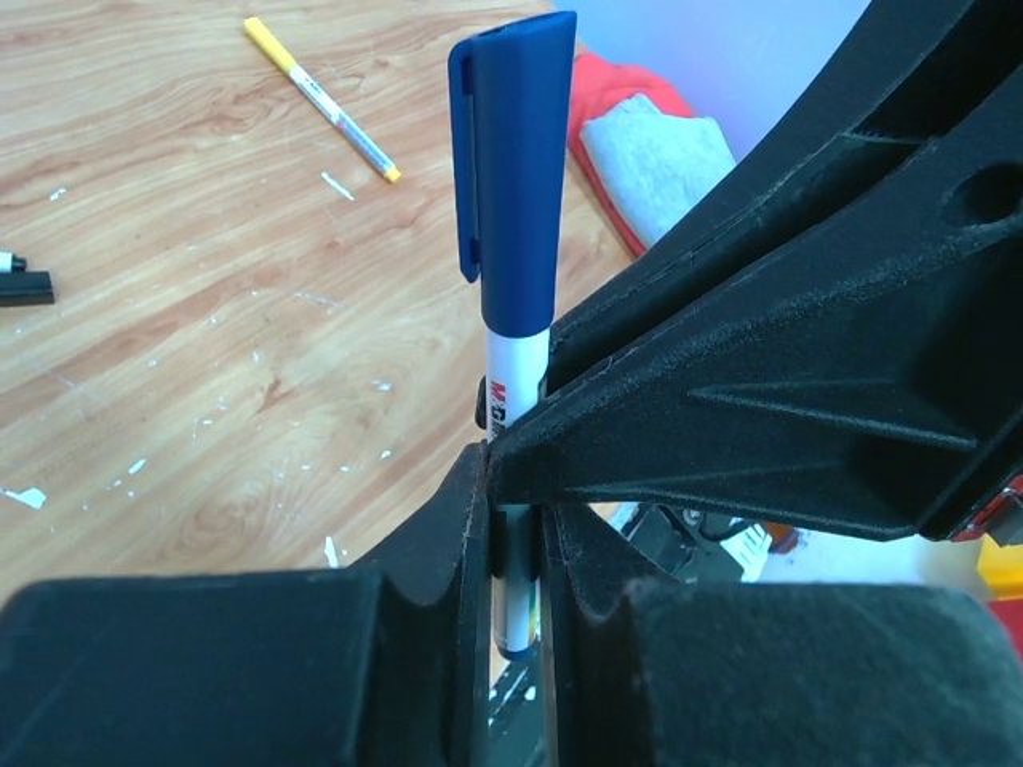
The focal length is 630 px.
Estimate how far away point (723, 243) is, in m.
0.099
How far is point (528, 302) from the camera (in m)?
0.090
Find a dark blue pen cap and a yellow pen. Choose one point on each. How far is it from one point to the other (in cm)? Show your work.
Dark blue pen cap: at (509, 72), depth ≈ 7.0 cm
Yellow pen: at (258, 31), depth ≈ 41.7 cm
Gap in the image plane ≈ 27.2 cm
Depth gap = 41.7 - 7.0 = 34.7 cm
Straight-line distance = √(gap in the image plane² + depth gap²) = √(27.2² + 34.7²) = 44.1 cm
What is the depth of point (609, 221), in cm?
56.2
